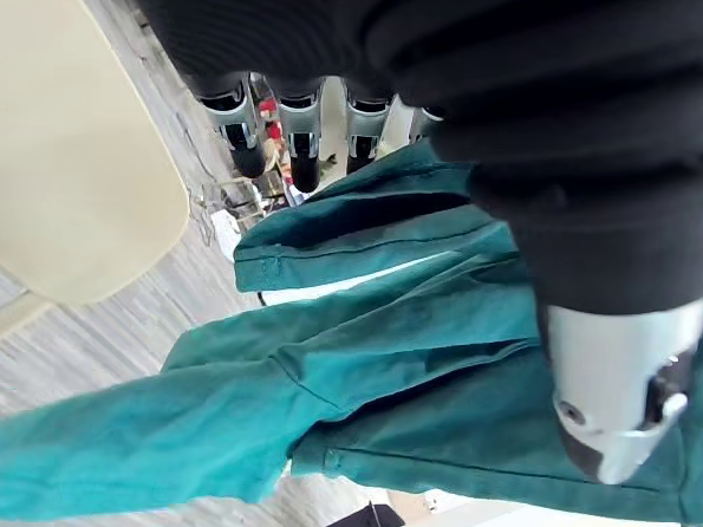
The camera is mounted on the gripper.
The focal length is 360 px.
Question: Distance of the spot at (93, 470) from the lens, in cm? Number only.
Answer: 14.3

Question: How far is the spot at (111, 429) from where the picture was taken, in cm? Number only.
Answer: 14.5

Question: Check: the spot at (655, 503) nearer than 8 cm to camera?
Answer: No.

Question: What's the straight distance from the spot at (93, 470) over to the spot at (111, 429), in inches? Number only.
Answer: 0.7

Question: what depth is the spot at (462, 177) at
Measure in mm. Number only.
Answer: 129

